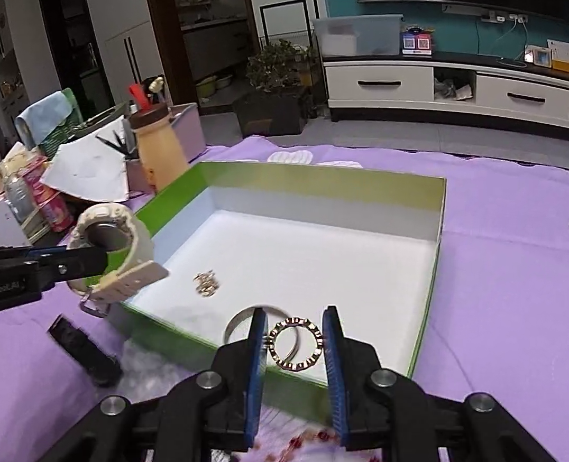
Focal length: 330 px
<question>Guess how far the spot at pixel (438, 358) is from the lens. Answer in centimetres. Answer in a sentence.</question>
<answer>The spot at pixel (438, 358) lies at roughly 20.4cm from the camera.</answer>
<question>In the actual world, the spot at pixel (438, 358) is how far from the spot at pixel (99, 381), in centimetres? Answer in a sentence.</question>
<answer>The actual distance between the spot at pixel (438, 358) and the spot at pixel (99, 381) is close to 27.6cm.</answer>
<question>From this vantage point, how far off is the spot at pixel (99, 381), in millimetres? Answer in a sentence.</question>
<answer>In this image, the depth of the spot at pixel (99, 381) is roughly 227mm.</answer>
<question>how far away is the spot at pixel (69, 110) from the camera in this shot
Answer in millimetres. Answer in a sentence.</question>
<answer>The distance from the camera to the spot at pixel (69, 110) is 585mm.</answer>
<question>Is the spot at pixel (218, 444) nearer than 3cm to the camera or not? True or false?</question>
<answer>false</answer>
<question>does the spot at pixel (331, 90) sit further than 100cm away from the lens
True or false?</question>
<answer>true</answer>
